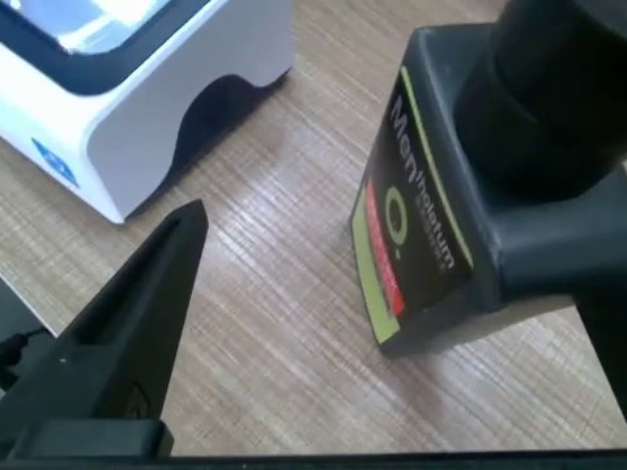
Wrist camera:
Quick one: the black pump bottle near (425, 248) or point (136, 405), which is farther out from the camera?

the black pump bottle near (425, 248)

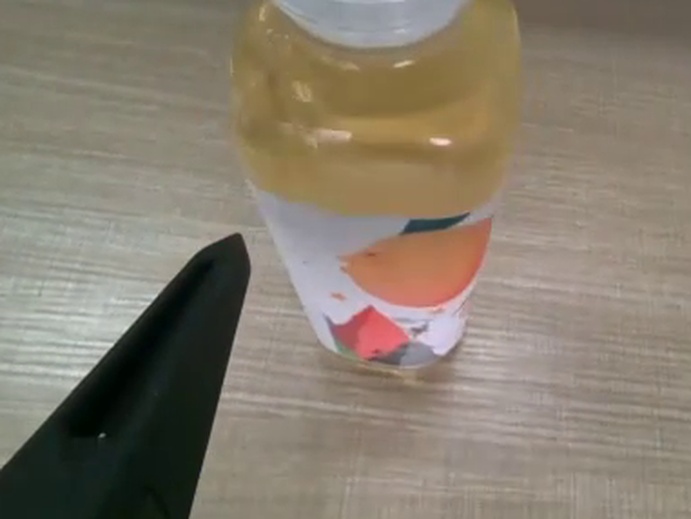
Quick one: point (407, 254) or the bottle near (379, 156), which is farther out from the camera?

point (407, 254)

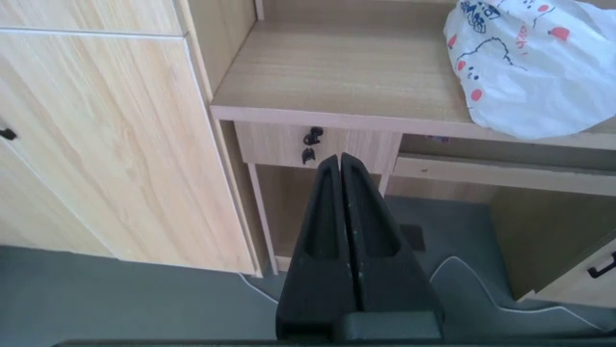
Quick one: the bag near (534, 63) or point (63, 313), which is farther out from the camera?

point (63, 313)

